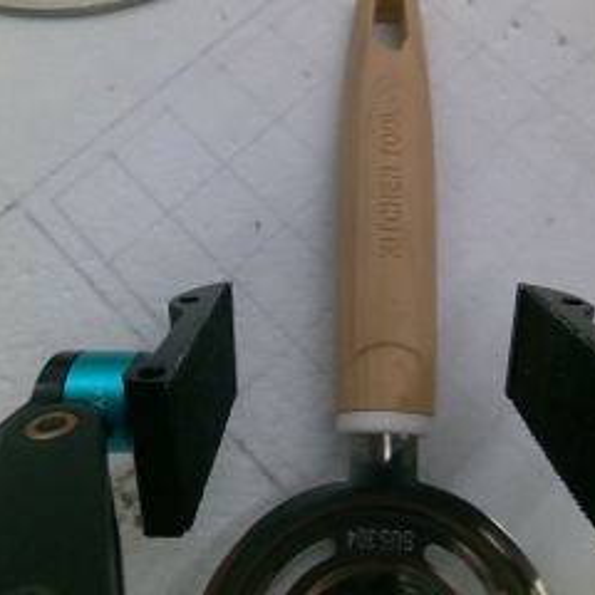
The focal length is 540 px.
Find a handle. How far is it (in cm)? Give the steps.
Location: (385, 236)
Opposite edges: (340, 216), (435, 216)
Size in the image = 435 - 340 = 95 px
Actual size ≈ 2.2 cm
Depth = focal length * actual size / size in the image = 540 * 2.2 / 95 = 12.5 cm
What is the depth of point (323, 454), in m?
0.12
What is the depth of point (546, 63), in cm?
15.5
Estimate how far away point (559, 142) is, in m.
0.15
